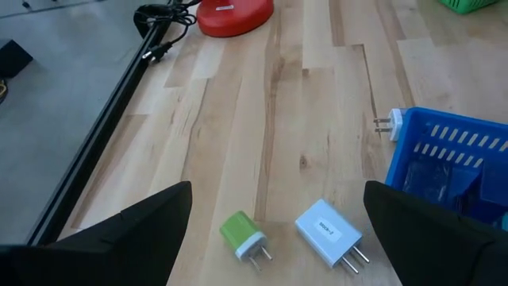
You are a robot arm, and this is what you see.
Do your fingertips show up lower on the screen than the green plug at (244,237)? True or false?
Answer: false
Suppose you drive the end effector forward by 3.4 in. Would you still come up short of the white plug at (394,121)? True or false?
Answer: true
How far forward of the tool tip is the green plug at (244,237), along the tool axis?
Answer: 0.086 m
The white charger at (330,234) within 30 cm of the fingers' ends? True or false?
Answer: true
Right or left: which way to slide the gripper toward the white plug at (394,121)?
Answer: right
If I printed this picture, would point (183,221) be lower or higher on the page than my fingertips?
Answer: lower
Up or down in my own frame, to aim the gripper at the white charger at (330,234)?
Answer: down
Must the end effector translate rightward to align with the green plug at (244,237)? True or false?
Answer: false
